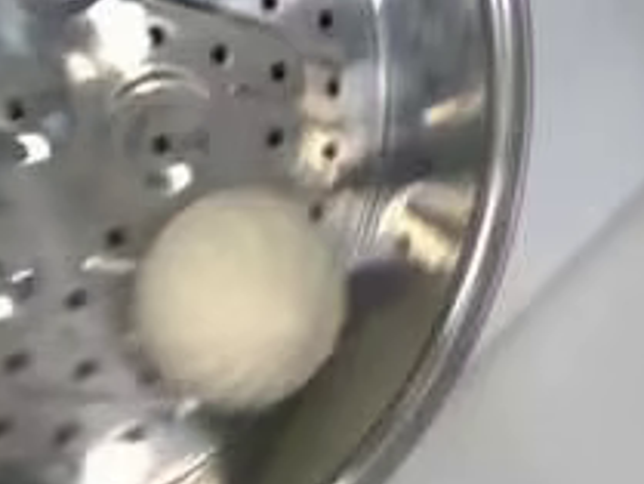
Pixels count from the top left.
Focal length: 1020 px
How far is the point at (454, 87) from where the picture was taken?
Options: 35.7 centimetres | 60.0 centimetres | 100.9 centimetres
35.7 centimetres
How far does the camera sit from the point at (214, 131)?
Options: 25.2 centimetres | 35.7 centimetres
35.7 centimetres
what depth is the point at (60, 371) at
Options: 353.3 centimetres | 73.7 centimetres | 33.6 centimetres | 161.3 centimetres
33.6 centimetres
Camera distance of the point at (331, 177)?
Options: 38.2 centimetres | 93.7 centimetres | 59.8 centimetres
38.2 centimetres
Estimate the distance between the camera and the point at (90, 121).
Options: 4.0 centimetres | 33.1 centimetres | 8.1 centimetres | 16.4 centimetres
33.1 centimetres
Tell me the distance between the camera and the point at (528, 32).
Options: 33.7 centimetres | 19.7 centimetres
33.7 centimetres
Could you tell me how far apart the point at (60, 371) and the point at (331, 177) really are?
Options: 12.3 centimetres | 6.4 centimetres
12.3 centimetres
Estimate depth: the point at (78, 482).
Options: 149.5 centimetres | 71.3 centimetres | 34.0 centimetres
34.0 centimetres
